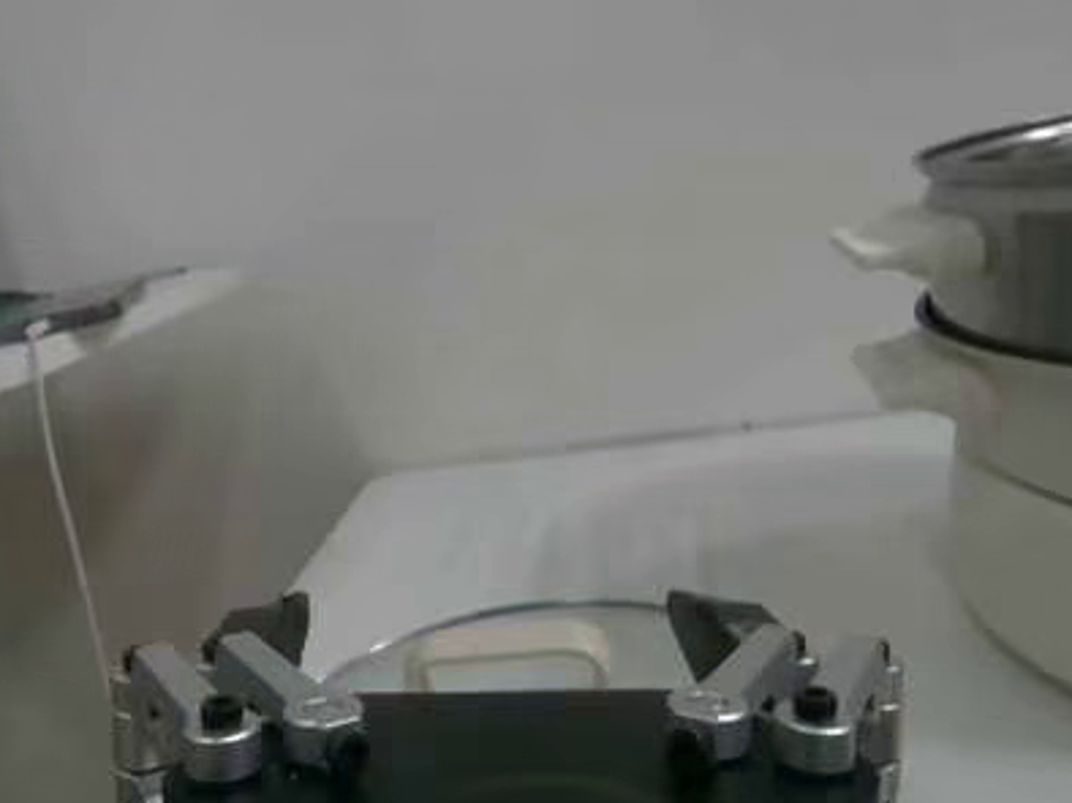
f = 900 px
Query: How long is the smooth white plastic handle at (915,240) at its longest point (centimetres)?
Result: 5.8 centimetres
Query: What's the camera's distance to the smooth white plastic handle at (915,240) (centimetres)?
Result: 36.1 centimetres
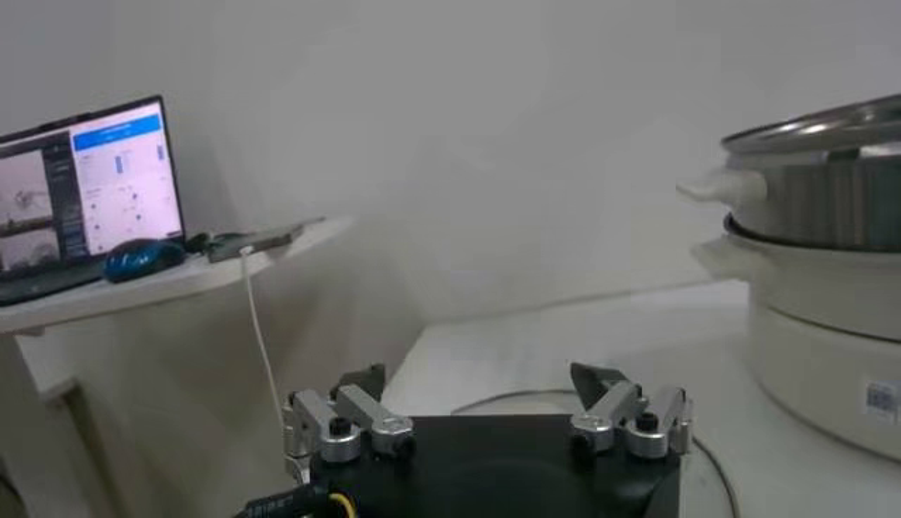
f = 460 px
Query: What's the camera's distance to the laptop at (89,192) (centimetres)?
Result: 74.4 centimetres
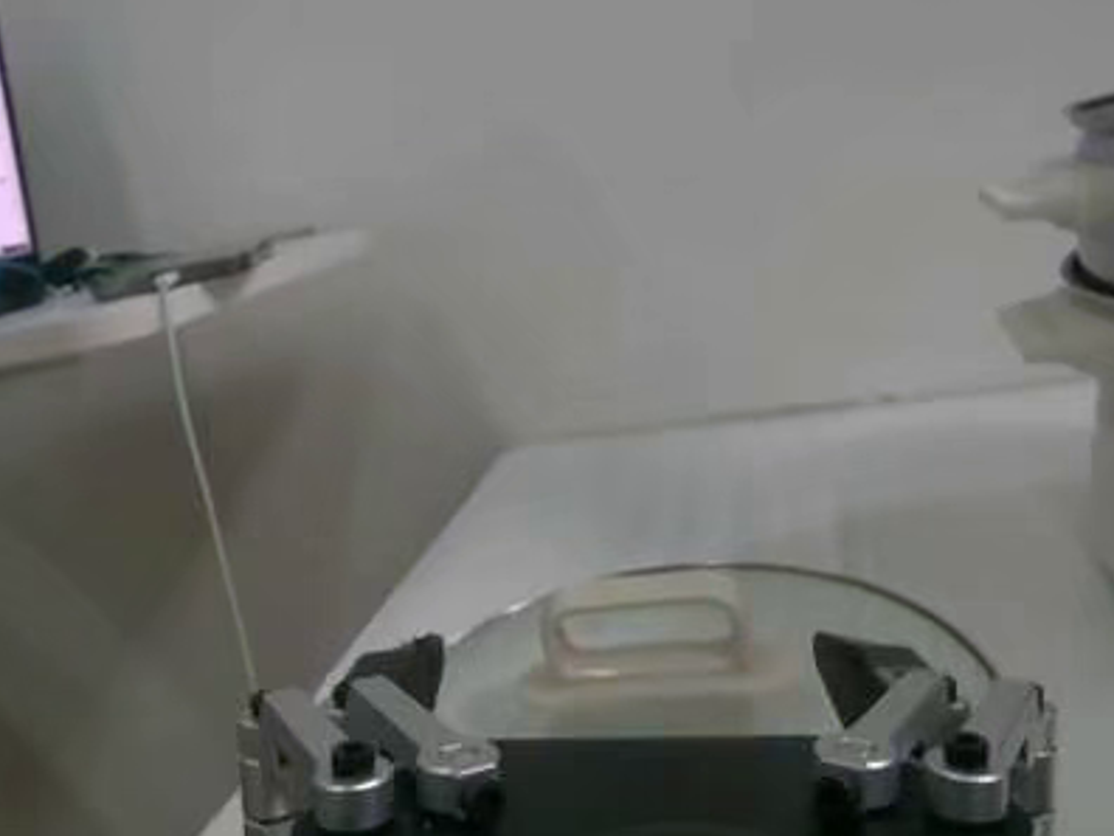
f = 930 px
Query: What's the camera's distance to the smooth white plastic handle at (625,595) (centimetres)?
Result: 37.7 centimetres
